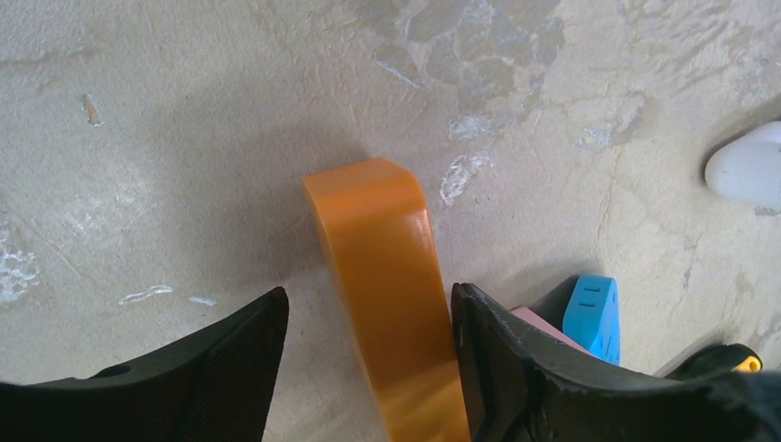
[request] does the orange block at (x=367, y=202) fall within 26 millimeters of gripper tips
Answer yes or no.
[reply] No
